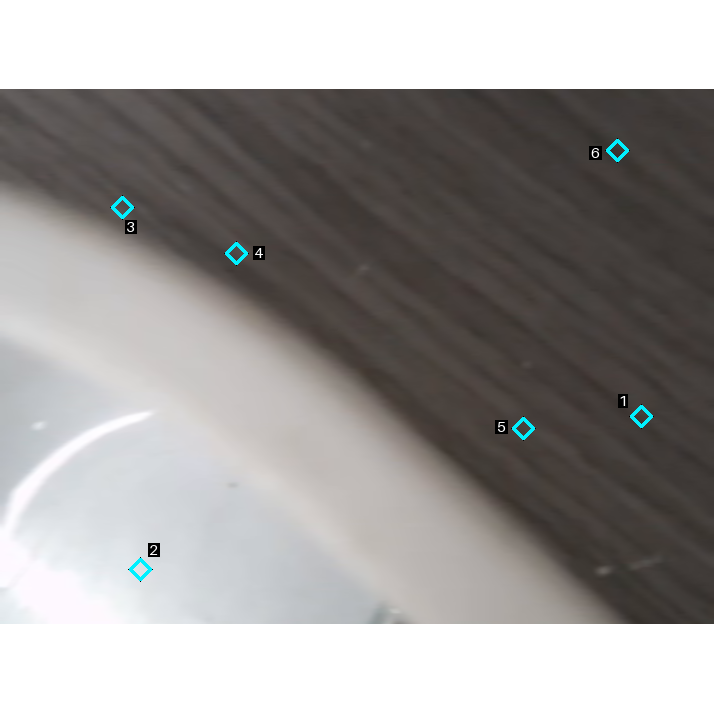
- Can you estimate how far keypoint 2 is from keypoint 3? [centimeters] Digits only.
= 4.5
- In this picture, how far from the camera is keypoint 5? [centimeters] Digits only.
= 8.9
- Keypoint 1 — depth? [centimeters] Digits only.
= 8.6
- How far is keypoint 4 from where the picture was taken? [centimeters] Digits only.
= 9.4
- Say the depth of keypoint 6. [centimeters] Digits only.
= 8.4
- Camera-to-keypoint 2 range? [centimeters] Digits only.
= 9.7
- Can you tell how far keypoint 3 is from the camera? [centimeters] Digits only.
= 9.6
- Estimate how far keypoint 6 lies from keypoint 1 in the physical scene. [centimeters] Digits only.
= 3.2
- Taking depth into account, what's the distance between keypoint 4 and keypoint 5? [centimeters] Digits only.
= 4.3
